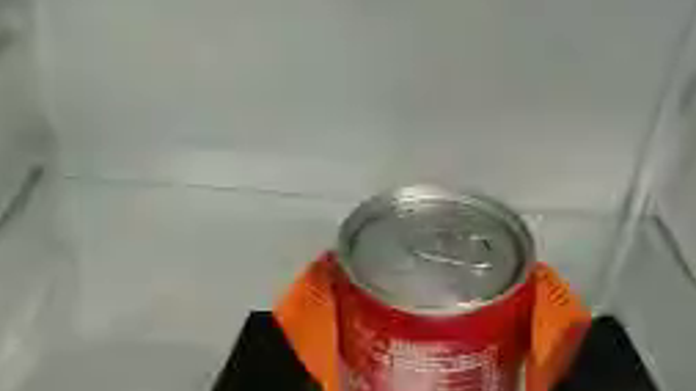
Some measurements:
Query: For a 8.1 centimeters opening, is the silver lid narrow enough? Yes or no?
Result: yes
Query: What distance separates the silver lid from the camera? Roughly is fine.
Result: 18 centimeters
